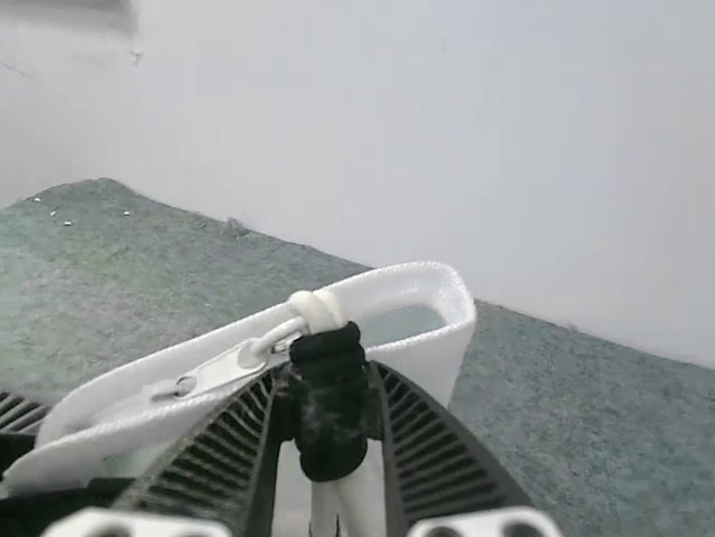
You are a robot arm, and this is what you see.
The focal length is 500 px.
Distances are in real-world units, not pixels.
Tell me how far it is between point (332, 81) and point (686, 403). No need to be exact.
0.43 metres
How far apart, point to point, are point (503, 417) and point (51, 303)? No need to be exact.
0.42 metres
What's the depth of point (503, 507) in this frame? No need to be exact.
0.08 metres
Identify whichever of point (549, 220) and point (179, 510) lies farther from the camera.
point (549, 220)
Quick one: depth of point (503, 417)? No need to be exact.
0.40 metres
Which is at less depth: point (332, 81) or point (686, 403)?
point (686, 403)
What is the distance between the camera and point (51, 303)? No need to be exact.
0.48 metres
